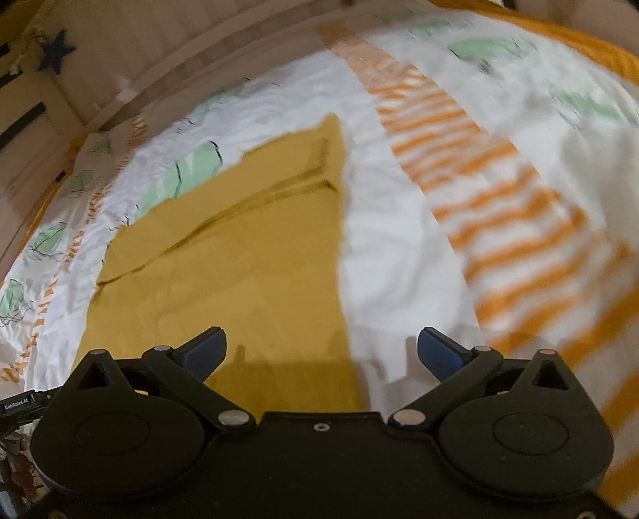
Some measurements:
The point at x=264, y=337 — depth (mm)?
Maybe 200 millimeters.
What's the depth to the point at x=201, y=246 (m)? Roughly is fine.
I'd say 0.31 meters.
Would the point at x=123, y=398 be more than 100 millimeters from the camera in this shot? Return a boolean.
False
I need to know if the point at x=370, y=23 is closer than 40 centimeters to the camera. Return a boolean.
False
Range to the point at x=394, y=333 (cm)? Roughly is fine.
17 centimeters from the camera.
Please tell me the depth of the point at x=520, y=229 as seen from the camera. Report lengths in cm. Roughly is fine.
Roughly 17 centimeters.
